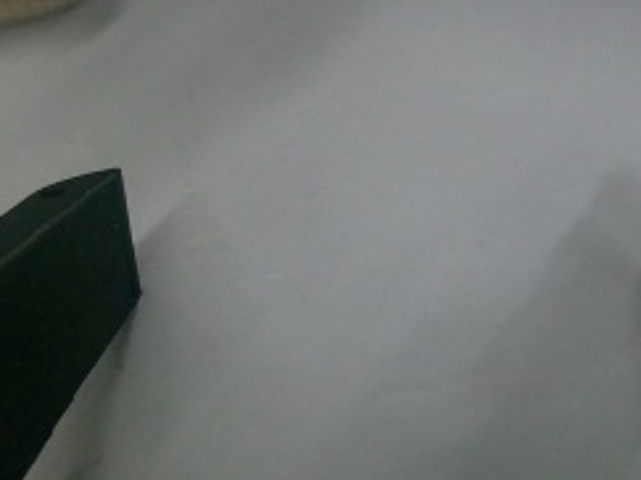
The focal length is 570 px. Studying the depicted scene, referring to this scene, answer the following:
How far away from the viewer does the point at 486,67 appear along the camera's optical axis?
0.115 m

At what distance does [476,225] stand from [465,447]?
38 millimetres

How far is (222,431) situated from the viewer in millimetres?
92

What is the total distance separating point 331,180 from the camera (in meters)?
0.107

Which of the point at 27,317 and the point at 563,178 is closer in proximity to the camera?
the point at 27,317

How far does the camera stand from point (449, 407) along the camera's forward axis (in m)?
0.091

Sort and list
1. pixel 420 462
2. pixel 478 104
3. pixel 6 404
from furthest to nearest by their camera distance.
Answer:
pixel 478 104 → pixel 420 462 → pixel 6 404

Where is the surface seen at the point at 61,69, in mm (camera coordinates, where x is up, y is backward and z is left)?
(35, -119, 52)

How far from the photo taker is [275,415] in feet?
0.303

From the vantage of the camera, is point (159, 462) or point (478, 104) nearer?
point (159, 462)

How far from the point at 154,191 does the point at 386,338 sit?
5.0 cm

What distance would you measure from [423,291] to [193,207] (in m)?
0.044

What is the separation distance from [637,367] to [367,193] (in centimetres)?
5.5

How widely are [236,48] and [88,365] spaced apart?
0.070m

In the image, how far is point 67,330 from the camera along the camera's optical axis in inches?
2.96

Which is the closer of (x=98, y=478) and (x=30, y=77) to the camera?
(x=98, y=478)

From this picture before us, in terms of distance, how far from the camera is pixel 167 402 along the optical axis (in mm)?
94

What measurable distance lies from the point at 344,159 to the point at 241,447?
0.174 ft

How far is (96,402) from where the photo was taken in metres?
0.094

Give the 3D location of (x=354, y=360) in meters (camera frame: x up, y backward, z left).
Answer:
(-0.020, -0.095, -0.006)

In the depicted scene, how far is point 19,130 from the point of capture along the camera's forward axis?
114mm

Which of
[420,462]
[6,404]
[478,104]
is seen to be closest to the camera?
[6,404]

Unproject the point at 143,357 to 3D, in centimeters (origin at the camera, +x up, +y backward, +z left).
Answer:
(-1.9, -9.7, 2.8)
